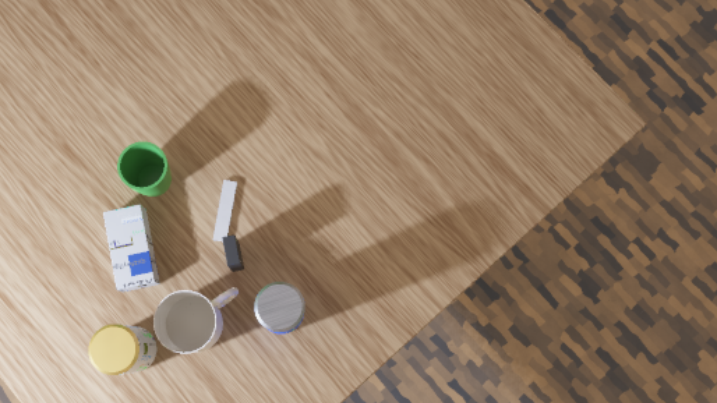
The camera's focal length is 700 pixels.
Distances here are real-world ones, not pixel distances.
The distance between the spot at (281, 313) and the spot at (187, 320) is 18 cm.
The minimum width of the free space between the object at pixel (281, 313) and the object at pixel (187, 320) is 3 cm.
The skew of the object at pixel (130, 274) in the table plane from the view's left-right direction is 77 deg.
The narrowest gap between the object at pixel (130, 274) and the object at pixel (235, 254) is 11 cm.
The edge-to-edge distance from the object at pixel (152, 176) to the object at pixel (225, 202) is 8 cm.
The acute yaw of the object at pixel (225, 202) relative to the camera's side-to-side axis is 82 deg.
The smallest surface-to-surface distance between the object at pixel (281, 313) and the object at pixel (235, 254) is 5 cm.
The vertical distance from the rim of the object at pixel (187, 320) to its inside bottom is 8 cm.
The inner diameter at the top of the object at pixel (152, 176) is 6 cm.
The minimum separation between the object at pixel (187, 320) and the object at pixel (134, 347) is 2 cm.
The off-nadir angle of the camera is 13 deg.
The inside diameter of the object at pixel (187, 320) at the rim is 8 cm.
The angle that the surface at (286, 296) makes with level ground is 1 deg.
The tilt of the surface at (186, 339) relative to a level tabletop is 1 deg.
